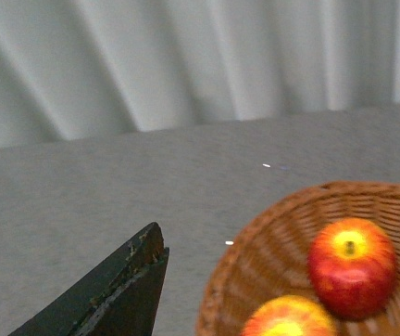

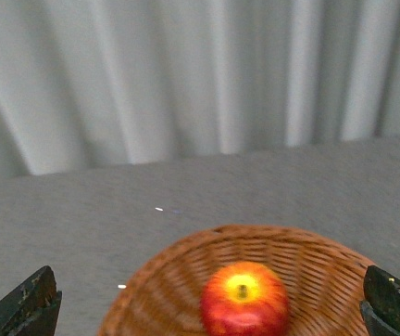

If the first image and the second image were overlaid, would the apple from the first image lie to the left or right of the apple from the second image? right
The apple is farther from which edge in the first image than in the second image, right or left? left
